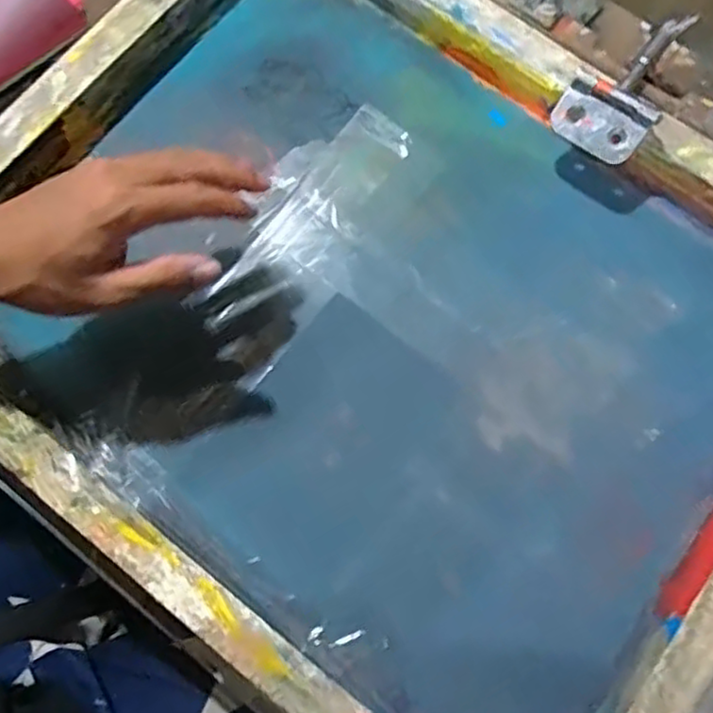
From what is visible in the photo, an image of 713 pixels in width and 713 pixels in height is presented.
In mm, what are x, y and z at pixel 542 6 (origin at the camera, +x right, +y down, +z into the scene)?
(132, -250, 504)

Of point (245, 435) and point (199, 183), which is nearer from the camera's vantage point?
point (199, 183)

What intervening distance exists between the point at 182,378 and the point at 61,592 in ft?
0.652

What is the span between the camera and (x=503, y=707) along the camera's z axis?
1.356 feet

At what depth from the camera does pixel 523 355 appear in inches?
18.71

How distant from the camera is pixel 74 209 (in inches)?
13.26

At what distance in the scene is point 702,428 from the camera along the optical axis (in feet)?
1.528

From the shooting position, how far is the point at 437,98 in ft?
1.724

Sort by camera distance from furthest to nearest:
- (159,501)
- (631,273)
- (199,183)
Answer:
(631,273) > (159,501) > (199,183)

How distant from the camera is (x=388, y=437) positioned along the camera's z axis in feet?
1.492

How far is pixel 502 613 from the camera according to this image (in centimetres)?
42.8

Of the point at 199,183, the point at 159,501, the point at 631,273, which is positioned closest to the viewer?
the point at 199,183

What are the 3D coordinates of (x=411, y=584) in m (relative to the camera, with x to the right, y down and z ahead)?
(0.034, 0.141, 0.427)

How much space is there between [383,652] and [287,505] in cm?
10.5

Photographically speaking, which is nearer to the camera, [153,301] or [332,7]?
[153,301]

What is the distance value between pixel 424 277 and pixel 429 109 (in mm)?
135

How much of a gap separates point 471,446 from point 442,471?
0.99 inches

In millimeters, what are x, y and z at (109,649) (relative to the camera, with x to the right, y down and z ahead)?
(-190, 225, 519)

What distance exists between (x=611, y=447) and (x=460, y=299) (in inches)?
5.49

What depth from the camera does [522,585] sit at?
0.432 m

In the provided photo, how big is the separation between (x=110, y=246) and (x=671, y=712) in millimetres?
390

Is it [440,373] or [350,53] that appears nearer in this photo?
[440,373]

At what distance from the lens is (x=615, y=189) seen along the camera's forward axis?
0.509 m
